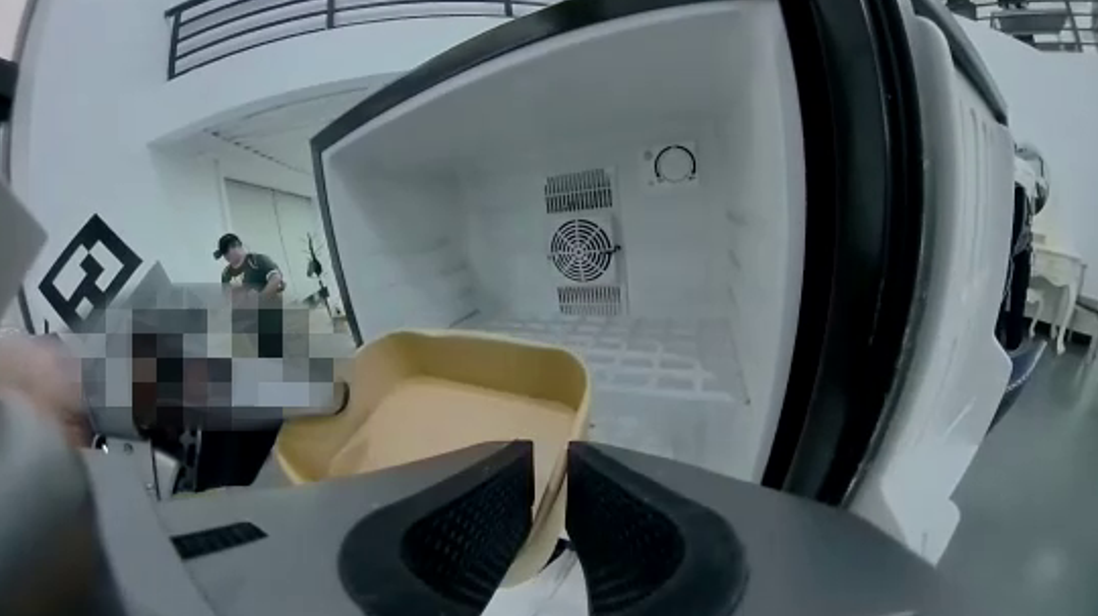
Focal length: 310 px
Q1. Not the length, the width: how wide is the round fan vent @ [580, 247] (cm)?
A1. The width of the round fan vent @ [580, 247] is 7.9 cm.

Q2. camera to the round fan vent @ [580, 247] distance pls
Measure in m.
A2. From the lens, the round fan vent @ [580, 247] is about 0.377 m away.

